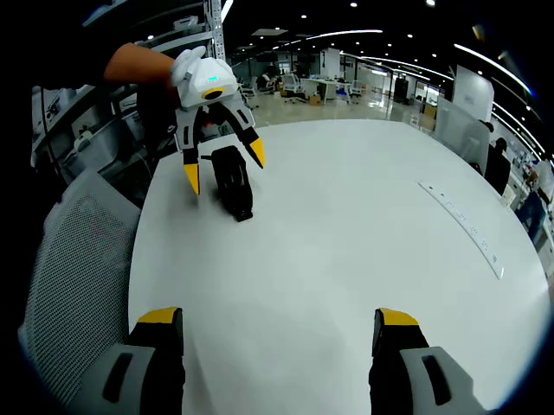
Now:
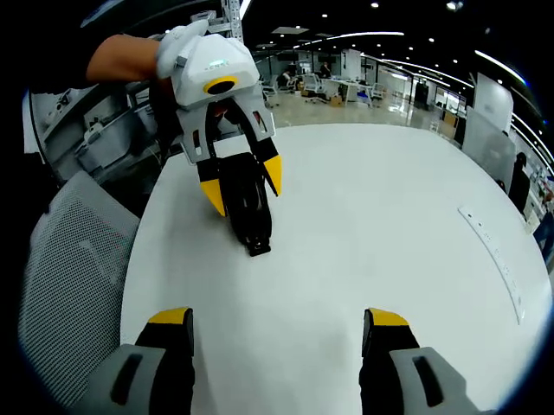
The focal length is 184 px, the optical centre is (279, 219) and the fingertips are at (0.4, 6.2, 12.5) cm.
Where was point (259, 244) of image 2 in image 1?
[243, 211]
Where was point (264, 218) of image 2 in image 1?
[247, 192]
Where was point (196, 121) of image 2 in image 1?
[188, 119]
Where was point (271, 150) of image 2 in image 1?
[253, 135]
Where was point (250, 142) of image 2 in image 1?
[237, 131]
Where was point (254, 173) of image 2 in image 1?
[237, 159]
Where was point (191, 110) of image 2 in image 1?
[188, 110]
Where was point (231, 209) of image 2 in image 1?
[222, 186]
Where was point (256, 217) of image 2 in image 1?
[240, 192]
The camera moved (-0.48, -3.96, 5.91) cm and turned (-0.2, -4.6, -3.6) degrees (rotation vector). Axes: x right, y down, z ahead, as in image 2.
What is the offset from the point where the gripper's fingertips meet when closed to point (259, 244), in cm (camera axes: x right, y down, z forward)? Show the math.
In image 1: (243, 211)
Lens distortion: small
With the camera's turn undone = (243, 211) rotated by (0.2, 4.6, 3.6) degrees = (259, 209)
Shift in y = 209 − 244 = -35 px
Pixels from centre = 209 − 219 = -10 px
Depth = (focal length × move down − pixels from centre × move ahead) ÷ shift = (184 × (-3.96) − (-10) × 5.91) ÷ (-35) = (-728.64 − (-59.1)) ÷ (-35) = -669.54 ÷ (-35) = 19.1 cm
Right of the camera = (x − centre x) × depth ÷ focal length = (259 − 279) × 19.1 ÷ 184 = -2.1 cm
Down from the camera = (y − centre y) × depth ÷ focal length = (244 − 219) × 19.1 ÷ 184 = 2.6 cm
Offset = (right, down, depth) − fingertips = (-2.1, 2.6, 19.1) − (0.4, 6.2, 12.5) = (-2.5, -3.6, 6.6) cm
Between the fingers? no
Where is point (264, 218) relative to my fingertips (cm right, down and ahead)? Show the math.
In image 1: (247, 192)
Lens distortion: small
With the camera's turn undone = (247, 192) rotated by (0.2, 4.6, 3.6) degrees = (264, 190)
Shift in y = 190 − 218 = -28 px
Pixels from centre = 190 − 219 = -29 px
Depth = (focal length × move down − pixels from centre × move ahead) ÷ shift = (184 × (-3.96) − (-29) × 5.91) ÷ (-28) = (-728.64 − (-171.39)) ÷ (-28) = -557.25 ÷ (-28) = 19.9 cm
Right of the camera = (x − centre x) × depth ÷ focal length = (264 − 279) × 19.9 ÷ 184 = -1.6 cm
Down from the camera = (y − centre y) × depth ÷ focal length = (218 − 219) × 19.9 ÷ 184 = -0.1 cm
Offset = (right, down, depth) − fingertips = (-1.6, -0.1, 19.9) − (0.4, 6.2, 12.5) = (-2.0, -6.3, 7.4) cm
Between the fingers? no
